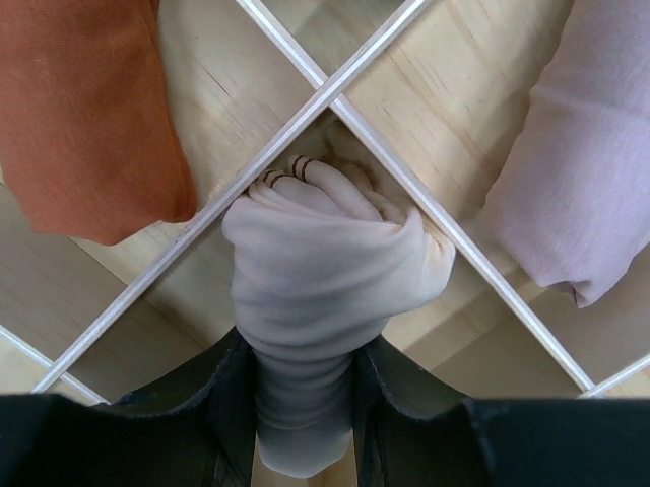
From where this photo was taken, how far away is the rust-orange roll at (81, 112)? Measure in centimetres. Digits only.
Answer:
9.1
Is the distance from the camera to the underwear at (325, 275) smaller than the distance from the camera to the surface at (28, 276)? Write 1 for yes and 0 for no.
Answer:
1
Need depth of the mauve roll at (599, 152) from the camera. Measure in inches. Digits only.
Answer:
3.7
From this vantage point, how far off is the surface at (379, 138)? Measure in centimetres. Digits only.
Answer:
8.6
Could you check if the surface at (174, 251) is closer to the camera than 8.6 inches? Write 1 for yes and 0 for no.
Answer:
1
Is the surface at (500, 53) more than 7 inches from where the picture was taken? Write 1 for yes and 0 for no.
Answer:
0
